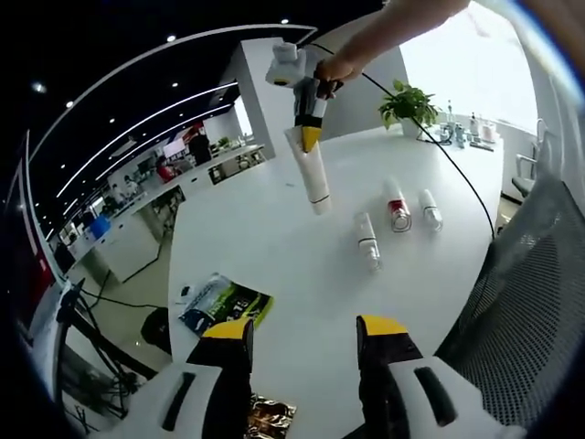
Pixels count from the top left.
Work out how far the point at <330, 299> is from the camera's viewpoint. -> 0.240 m
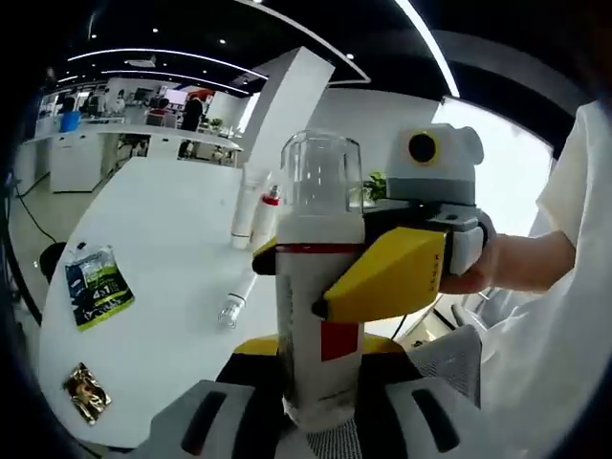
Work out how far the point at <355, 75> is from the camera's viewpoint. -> 2.585 m
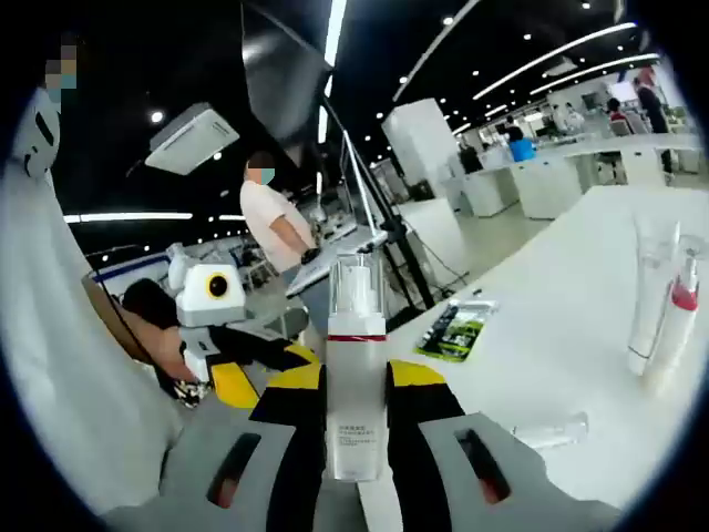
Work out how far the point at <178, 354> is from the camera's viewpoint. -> 0.192 m
